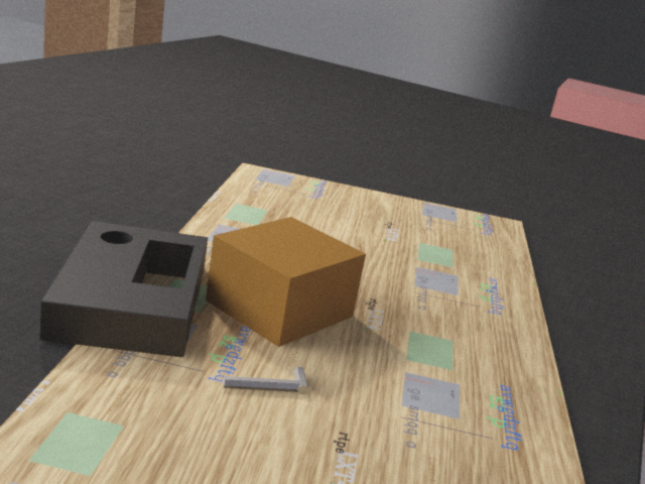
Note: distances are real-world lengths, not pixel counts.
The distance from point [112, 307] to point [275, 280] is 9 cm.
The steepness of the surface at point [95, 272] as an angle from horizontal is 0 degrees.
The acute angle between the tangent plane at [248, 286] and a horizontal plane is 90 degrees.
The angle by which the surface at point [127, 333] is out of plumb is 0 degrees.
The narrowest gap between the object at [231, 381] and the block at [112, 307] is 3 cm.
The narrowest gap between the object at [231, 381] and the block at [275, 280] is 3 cm.
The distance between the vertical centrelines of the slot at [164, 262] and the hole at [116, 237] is 5 cm.
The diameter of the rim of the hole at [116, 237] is 2 cm.
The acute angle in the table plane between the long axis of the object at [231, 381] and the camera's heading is 77 degrees.
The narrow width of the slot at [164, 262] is 3 cm.
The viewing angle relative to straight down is 67 degrees.
